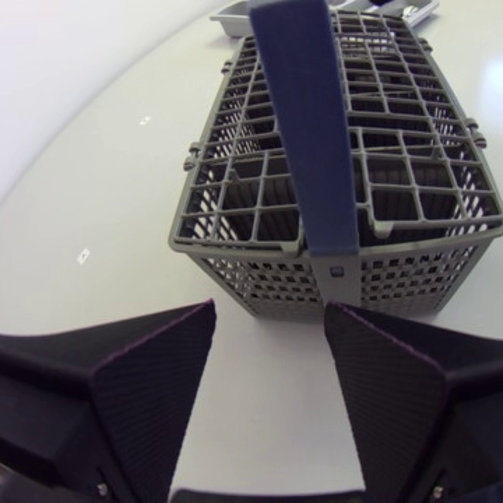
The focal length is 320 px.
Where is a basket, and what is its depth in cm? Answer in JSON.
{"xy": [425, 166], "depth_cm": 13.5}
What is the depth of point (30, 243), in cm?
36.9
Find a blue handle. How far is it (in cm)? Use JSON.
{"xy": [291, 21], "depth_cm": 5.8}
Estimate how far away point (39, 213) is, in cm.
40.1
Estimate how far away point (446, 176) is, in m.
0.131
